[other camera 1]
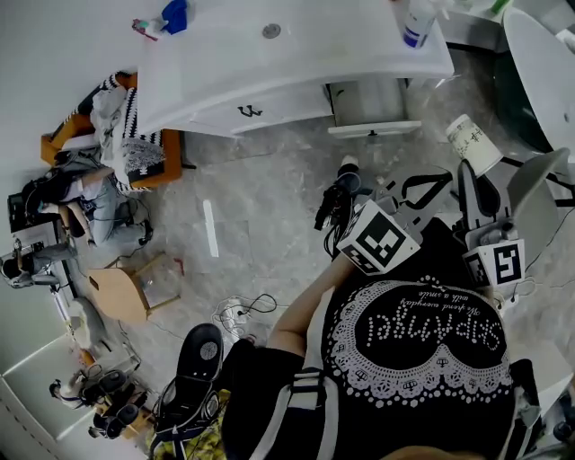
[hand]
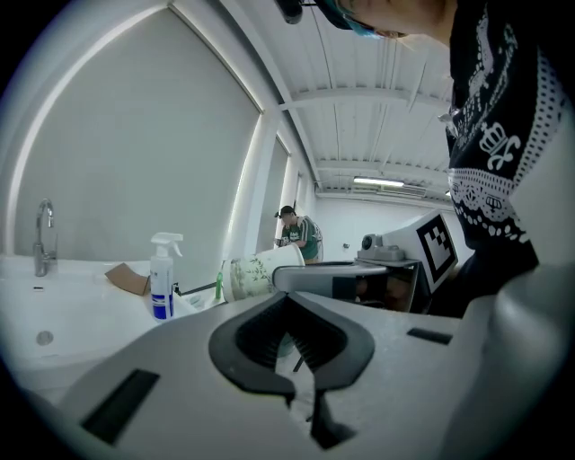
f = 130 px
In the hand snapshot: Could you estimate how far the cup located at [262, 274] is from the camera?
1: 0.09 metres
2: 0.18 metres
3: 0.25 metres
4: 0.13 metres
4
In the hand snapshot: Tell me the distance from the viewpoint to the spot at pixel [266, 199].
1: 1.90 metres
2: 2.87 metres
1
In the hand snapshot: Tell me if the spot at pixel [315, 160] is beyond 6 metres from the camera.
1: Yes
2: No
2
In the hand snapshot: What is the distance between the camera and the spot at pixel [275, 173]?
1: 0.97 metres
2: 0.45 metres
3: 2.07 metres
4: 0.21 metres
3
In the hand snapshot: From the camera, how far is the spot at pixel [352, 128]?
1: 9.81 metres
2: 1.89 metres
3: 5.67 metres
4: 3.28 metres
2
